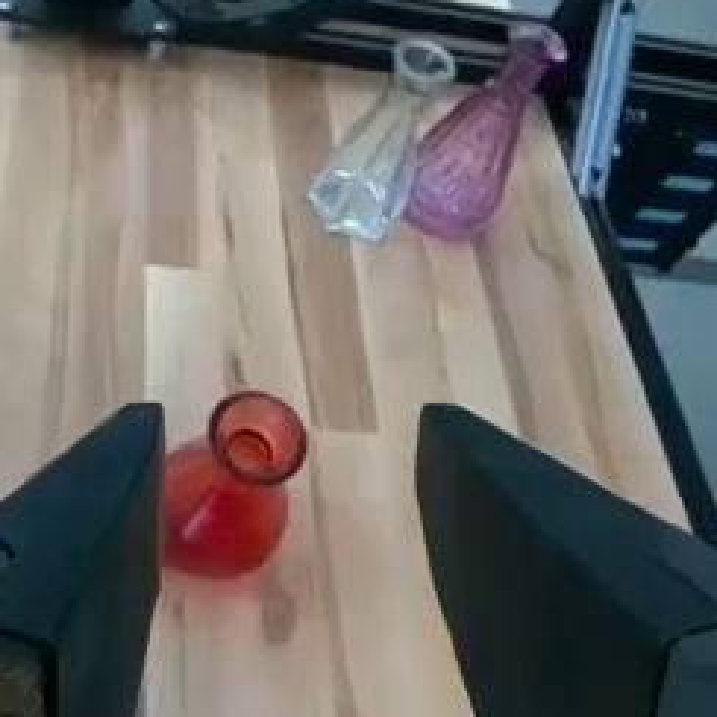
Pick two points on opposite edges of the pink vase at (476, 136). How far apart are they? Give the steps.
Real size: about 14.9 cm
Edge pixels: (432, 236), (527, 24)
Size in pixels = sqrt((527 - 432)^2 + (236 - 24)^2) = 232 px
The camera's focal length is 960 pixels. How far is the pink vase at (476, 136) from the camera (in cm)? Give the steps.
Distance = focal length * real size / size in pixels = 960 * 14.9 / 232 = 61.7 cm
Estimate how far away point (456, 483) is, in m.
0.091
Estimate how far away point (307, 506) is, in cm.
50.3
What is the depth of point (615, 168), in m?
0.821
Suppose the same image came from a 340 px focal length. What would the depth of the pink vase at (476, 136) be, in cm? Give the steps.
Distance = focal length * real size / size in pixels = 340 * 14.9 / 232 = 21.8 cm
